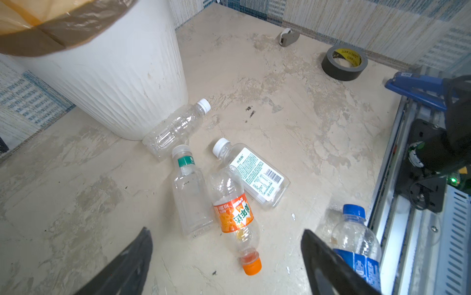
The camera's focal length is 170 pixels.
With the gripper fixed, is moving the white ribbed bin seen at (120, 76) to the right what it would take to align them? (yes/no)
Yes
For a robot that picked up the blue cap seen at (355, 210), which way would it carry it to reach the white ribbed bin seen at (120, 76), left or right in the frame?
Left
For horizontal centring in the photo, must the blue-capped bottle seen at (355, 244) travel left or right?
Left
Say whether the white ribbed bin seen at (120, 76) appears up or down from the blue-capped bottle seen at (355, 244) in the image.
Up
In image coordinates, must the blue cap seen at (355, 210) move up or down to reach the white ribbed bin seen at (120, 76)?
Up
